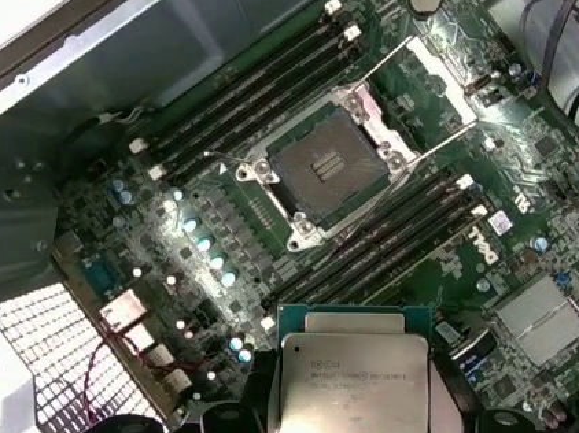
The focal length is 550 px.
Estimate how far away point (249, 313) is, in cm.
34.4
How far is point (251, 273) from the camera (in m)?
0.345
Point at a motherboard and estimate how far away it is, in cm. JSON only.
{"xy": [373, 156], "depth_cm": 34.3}
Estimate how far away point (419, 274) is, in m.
0.348
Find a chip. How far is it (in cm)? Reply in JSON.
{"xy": [328, 166], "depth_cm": 34.4}
